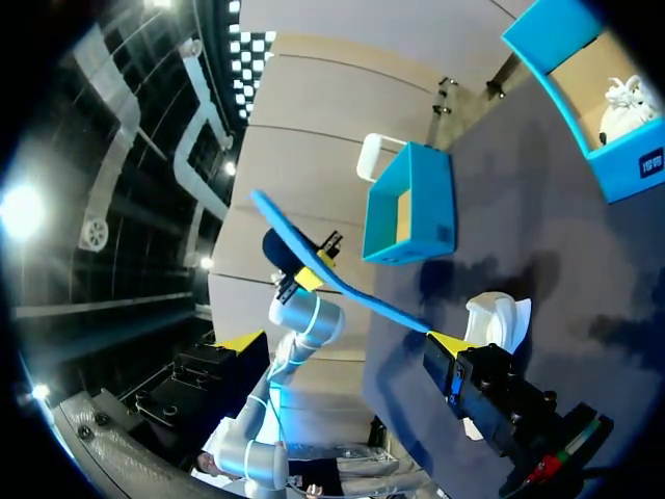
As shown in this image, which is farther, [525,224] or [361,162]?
[361,162]

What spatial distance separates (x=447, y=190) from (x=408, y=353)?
517mm

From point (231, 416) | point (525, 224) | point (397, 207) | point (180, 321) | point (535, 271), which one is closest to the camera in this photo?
point (231, 416)

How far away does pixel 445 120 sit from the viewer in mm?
1800

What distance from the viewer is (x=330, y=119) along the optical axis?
1.79 m

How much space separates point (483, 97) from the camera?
119.0cm

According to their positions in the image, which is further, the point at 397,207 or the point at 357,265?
the point at 357,265

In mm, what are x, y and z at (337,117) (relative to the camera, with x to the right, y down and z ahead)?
(-99, -1315, 1796)

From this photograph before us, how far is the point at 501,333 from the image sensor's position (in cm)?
25.4

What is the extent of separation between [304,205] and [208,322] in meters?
5.20

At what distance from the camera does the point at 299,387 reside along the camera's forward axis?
1856mm

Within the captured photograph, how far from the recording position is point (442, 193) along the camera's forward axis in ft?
1.75

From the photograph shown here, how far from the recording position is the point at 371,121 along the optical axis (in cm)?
185.0

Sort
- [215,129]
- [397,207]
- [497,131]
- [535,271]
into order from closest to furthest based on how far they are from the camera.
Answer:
[535,271], [497,131], [397,207], [215,129]

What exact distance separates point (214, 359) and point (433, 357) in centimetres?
10.3

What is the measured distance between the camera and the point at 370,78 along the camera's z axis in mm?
1650

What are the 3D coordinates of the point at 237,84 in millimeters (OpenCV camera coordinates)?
(-2428, -3772, 3261)

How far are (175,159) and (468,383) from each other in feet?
16.97

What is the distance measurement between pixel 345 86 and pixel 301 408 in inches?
126.15

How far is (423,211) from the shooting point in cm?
50.8

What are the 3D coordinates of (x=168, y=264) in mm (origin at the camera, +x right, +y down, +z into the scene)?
(-4176, 207, 3864)

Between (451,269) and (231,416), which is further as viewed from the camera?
(451,269)

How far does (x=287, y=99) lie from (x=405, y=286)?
1.98 m
